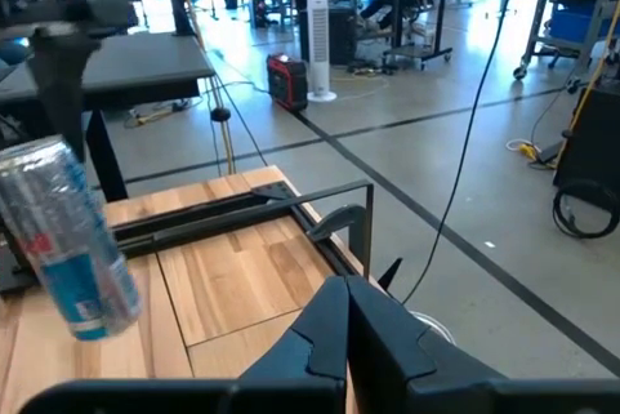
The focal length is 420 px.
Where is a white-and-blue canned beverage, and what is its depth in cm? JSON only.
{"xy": [45, 200], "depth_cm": 24.7}
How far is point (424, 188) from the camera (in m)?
2.43
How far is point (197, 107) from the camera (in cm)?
379.5
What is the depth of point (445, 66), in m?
4.53
